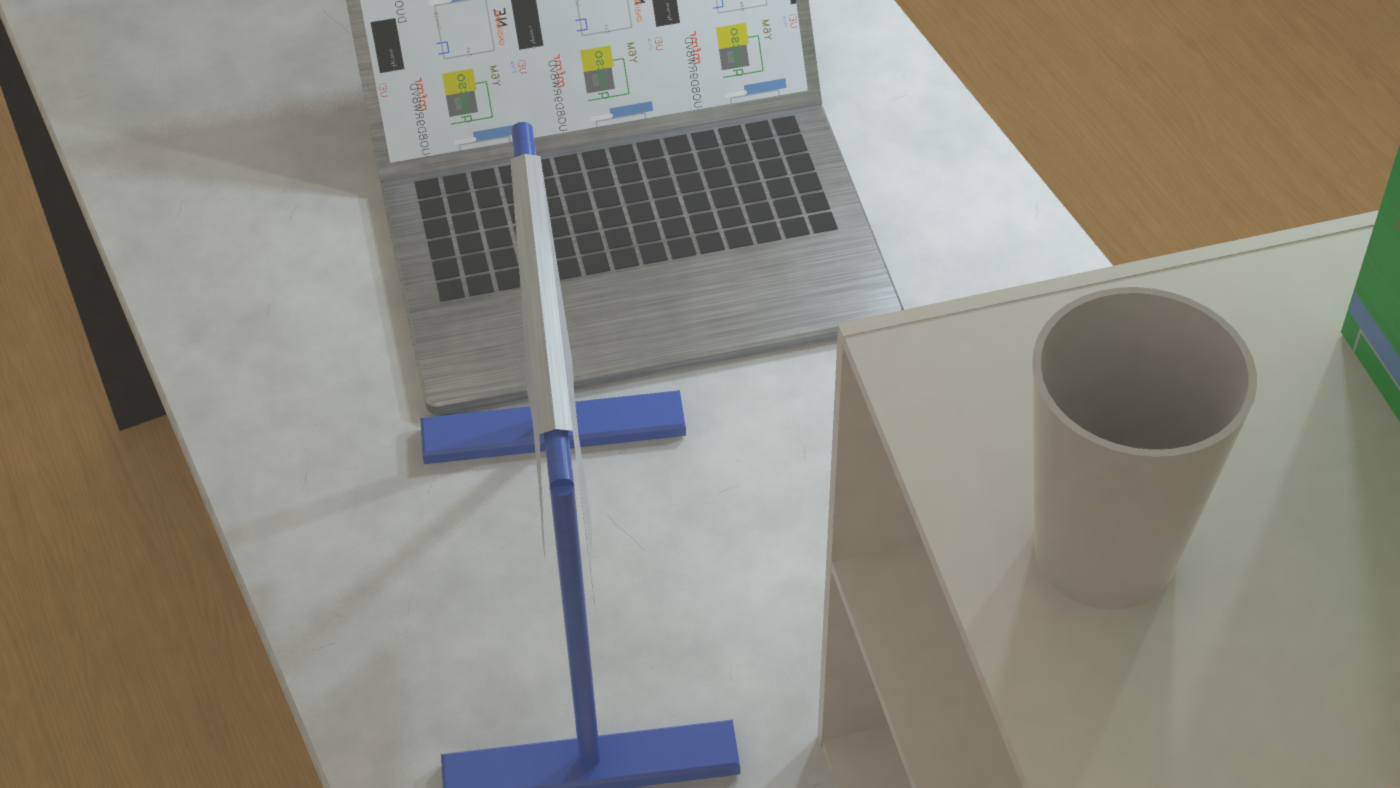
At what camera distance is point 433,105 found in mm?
1478

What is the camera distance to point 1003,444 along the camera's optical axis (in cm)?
91.2

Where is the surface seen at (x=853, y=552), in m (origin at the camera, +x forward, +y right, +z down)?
(1.077, 0.075, 0.077)

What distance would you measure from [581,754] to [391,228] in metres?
0.429

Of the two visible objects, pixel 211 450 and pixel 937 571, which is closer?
pixel 937 571

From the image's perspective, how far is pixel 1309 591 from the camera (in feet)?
2.831

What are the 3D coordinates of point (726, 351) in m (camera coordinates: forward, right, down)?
(1.384, 0.017, -0.027)

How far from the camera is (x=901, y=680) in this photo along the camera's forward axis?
1035 mm

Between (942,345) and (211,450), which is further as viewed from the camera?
(211,450)

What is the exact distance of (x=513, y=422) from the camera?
4.420 ft

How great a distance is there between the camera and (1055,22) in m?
2.651

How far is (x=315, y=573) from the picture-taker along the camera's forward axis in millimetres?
1292

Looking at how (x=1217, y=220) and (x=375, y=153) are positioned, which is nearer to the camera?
(x=375, y=153)

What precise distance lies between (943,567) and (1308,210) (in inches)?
66.76

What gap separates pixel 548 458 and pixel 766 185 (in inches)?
19.72

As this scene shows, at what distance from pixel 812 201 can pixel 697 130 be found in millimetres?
103

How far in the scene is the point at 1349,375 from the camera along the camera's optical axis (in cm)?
93.3
